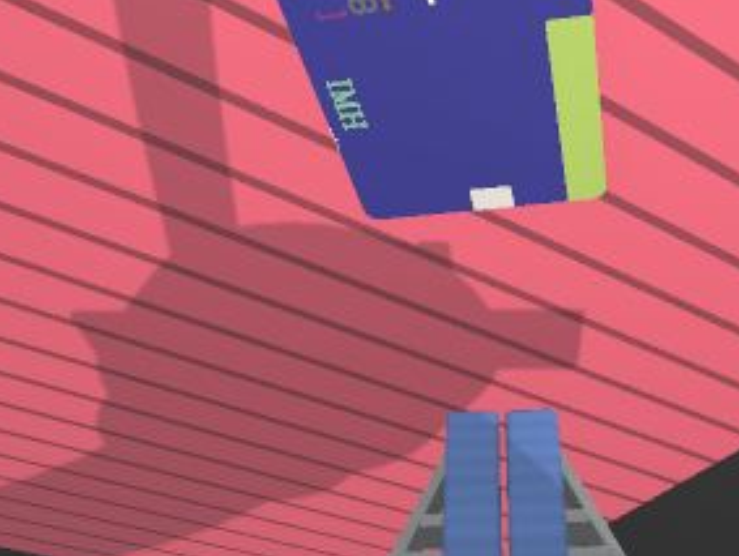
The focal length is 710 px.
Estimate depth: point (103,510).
0.311 metres.
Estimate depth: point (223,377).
0.225 metres.
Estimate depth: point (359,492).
0.274 metres.
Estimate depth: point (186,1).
0.132 metres.
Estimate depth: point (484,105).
0.136 metres.
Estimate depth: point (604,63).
0.125 metres.
